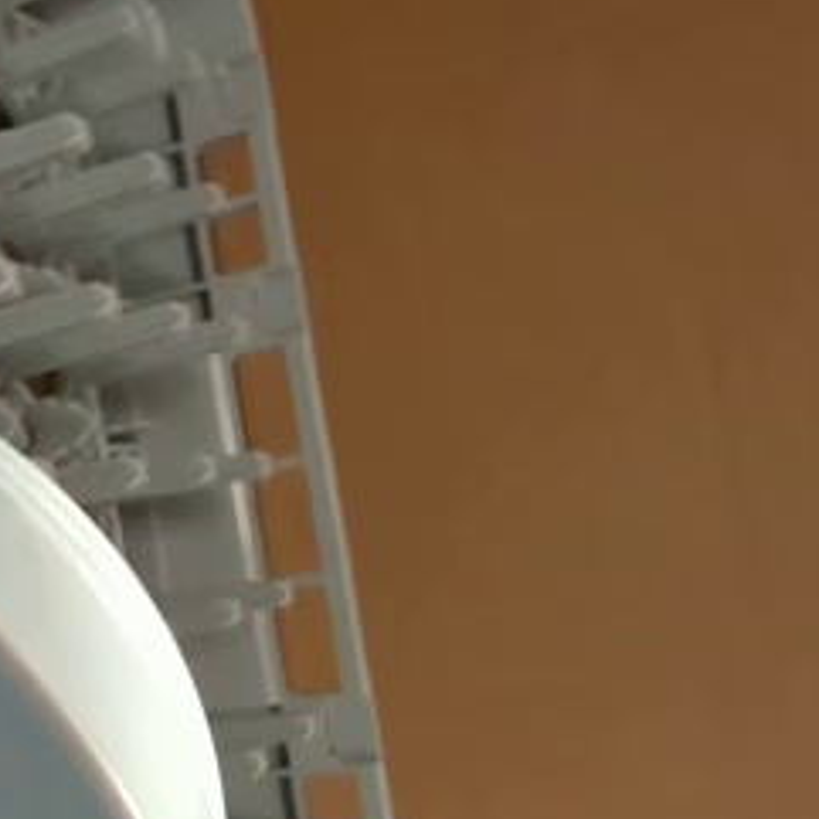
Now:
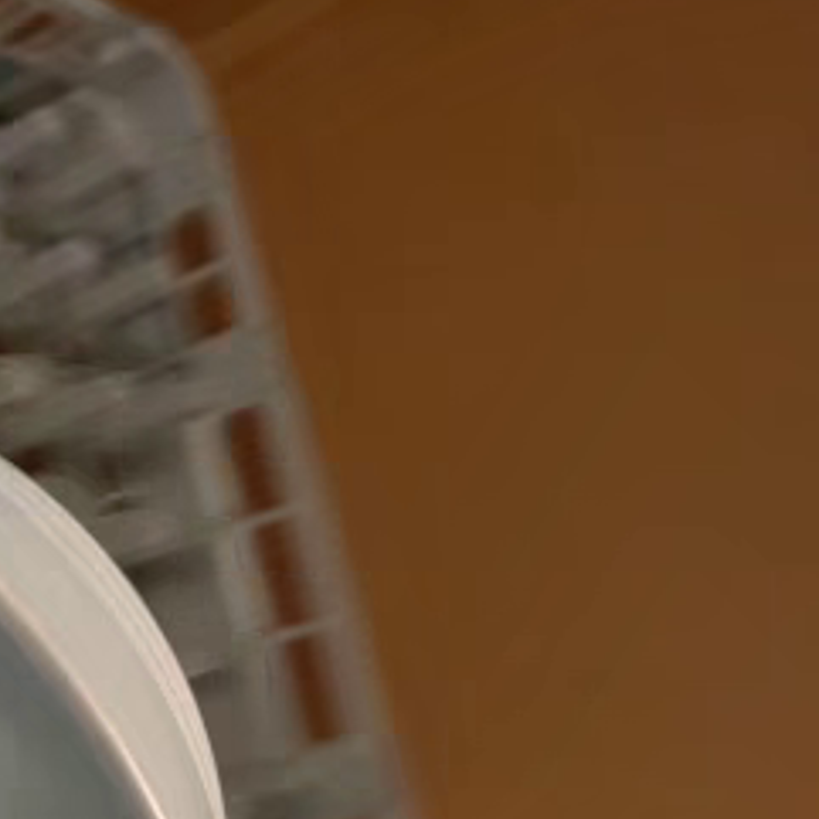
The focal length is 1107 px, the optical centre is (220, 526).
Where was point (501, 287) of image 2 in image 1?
[497, 254]
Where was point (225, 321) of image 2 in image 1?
[254, 258]
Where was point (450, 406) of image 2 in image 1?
[432, 367]
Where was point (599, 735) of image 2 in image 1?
[546, 702]
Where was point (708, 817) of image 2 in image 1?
[641, 785]
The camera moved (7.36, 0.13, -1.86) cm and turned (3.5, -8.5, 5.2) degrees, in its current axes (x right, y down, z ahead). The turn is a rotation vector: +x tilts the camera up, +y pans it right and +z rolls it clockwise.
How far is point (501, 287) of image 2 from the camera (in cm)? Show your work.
Match in image 1: (497, 254)
Lens distortion: small
Without the rotation = (497, 254) rotated by (-3.5, 8.5, -5.2) degrees = (650, 281)
Disparity in x = 650 - 501 = 149 px
Pixels from centre = 650 - 220 = 430 px
Depth = (focal length × move right - pixels from centre × move ahead) / disparity = (1107 × 7.36 - 430 × (-1.86)) / 149 = (8147.52 - (-799.8)) / 149 = 8947.32 / 149 = 60.0 cm
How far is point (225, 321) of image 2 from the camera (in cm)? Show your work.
Match in image 1: (254, 258)
Lens distortion: small
Without the rotation = (254, 258) rotated by (-3.5, 8.5, -5.2) degrees = (397, 316)
Disparity in x = 397 - 225 = 172 px
Pixels from centre = 397 - 220 = 177 px
Depth = (focal length × move right - pixels from centre × move ahead) / disparity = (1107 × 7.36 - 177 × (-1.86)) / 172 = (8147.52 - (-329.22)) / 172 = 8476.74 / 172 = 49.3 cm
